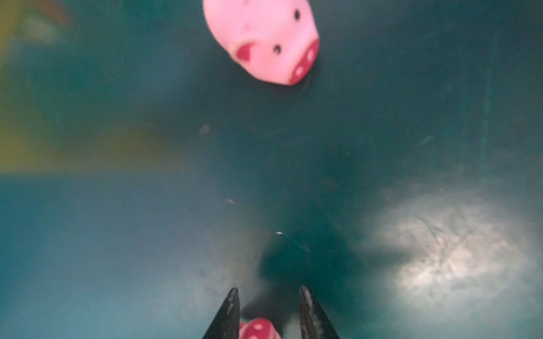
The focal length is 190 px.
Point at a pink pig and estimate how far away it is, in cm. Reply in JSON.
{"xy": [266, 33], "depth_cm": 6.4}
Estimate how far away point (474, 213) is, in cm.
7.1
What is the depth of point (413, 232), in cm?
7.9
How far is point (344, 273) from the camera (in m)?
0.090
